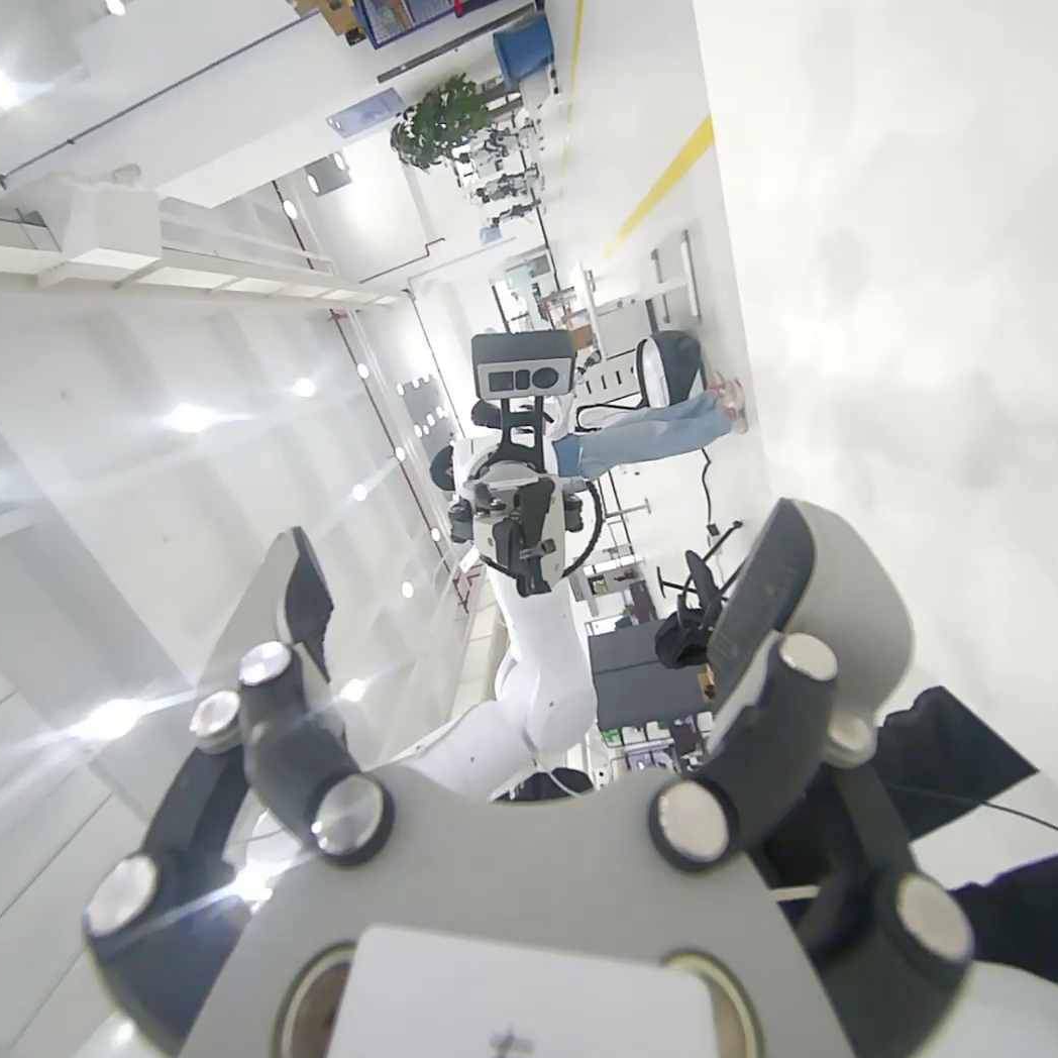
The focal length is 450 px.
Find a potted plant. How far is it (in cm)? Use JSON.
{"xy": [452, 112], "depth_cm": 415.1}
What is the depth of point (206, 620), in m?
3.741
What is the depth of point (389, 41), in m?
3.456
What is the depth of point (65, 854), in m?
2.956
